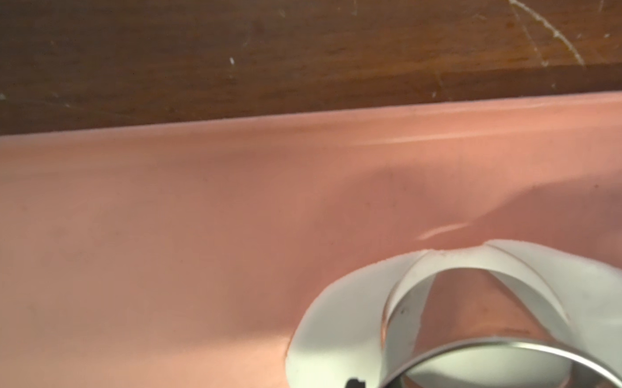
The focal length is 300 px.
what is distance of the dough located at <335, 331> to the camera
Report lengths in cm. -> Estimated at 11.3 centimeters.
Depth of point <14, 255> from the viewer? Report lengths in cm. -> Roughly 11.7 centimeters from the viewpoint.
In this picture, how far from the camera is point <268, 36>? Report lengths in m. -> Looks like 0.105 meters.
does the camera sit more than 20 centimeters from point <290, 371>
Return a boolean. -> False
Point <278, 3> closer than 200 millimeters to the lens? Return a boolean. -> True
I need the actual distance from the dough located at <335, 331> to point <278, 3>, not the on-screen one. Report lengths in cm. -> Roughly 11.1 centimeters in a straight line.
